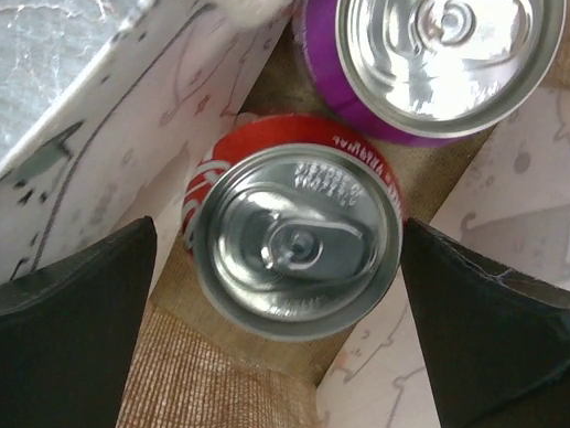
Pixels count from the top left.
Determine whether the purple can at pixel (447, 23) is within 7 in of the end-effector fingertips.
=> yes
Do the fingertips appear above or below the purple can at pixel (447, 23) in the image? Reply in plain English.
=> In the image, the fingertips are below the purple can at pixel (447, 23).
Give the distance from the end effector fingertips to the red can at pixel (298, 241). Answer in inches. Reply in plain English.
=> Roughly 1.6 in.
